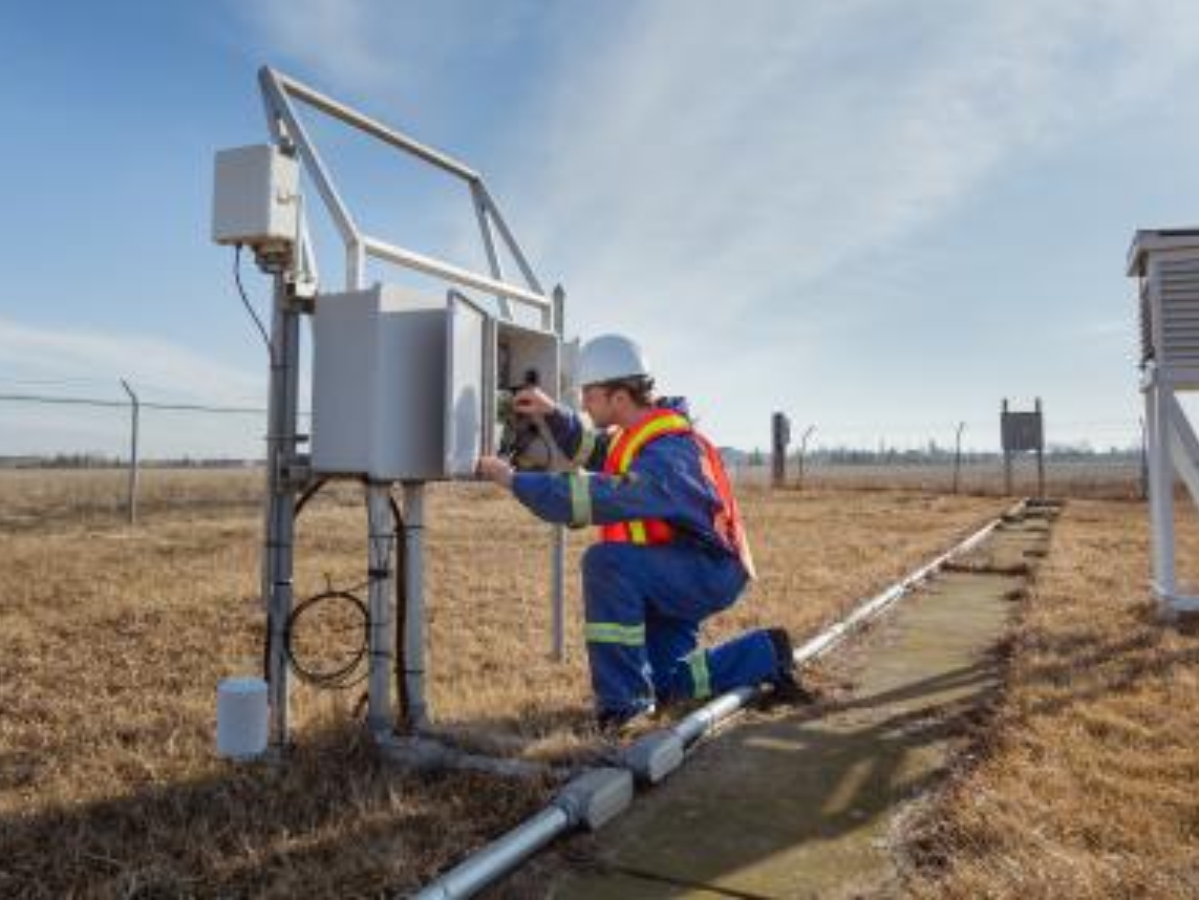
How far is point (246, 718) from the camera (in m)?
3.36
